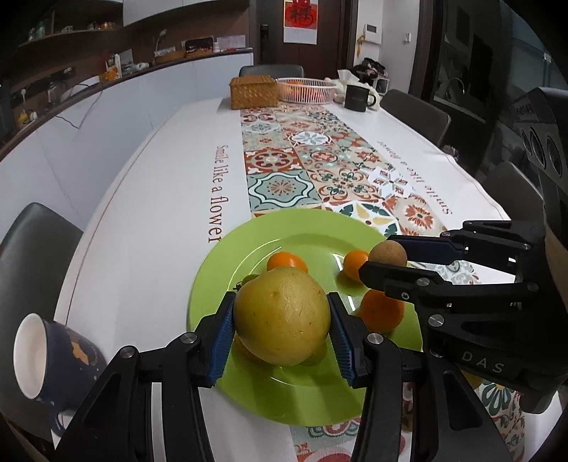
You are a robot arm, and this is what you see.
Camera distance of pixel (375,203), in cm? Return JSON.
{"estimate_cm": 30.0}
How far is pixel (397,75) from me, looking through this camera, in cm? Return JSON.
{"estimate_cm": 131.1}
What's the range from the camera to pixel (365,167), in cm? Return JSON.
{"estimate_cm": 37.0}
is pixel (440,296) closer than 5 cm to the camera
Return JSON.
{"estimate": false}
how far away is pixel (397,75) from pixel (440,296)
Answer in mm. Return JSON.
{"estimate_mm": 2168}
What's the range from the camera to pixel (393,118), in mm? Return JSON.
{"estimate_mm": 662}
